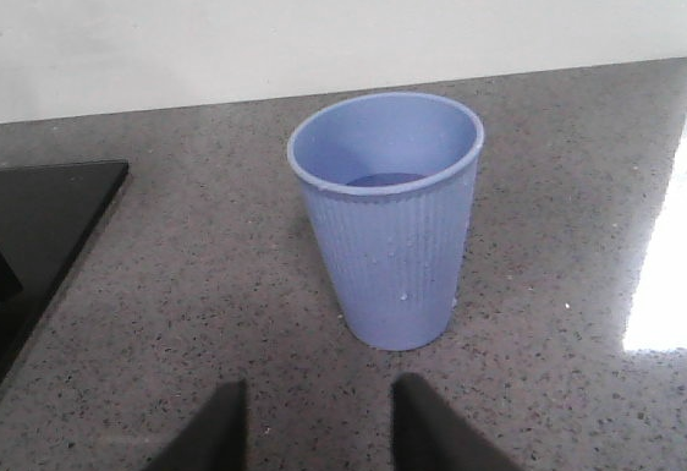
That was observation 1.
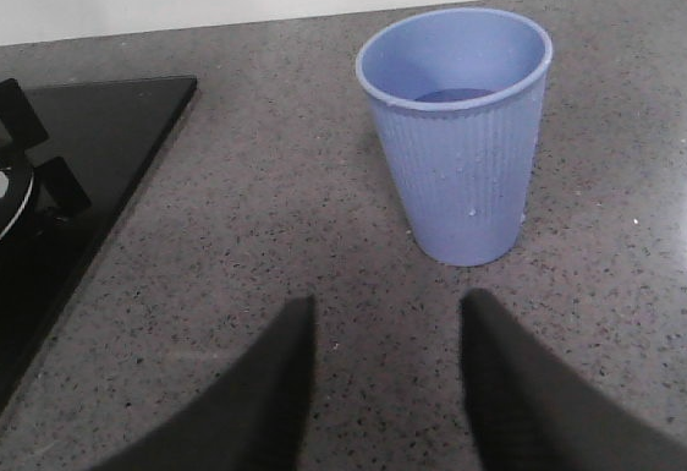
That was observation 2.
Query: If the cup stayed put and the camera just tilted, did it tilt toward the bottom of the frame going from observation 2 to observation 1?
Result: no
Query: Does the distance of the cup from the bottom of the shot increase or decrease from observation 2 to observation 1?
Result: decrease
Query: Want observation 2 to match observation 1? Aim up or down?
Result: up
